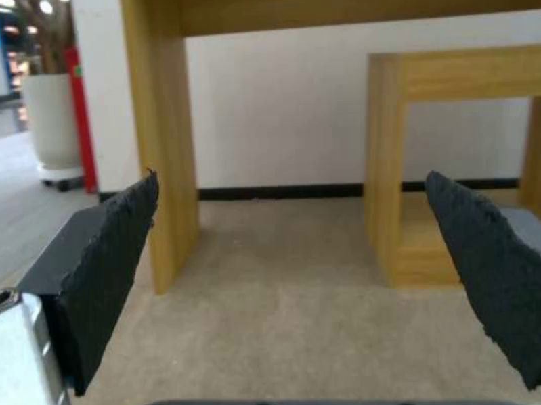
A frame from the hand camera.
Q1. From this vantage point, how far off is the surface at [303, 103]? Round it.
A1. 137 centimetres

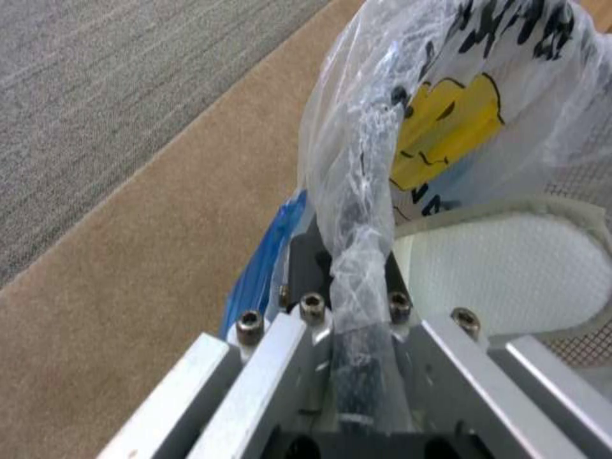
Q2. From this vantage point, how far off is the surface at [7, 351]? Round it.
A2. 35 centimetres

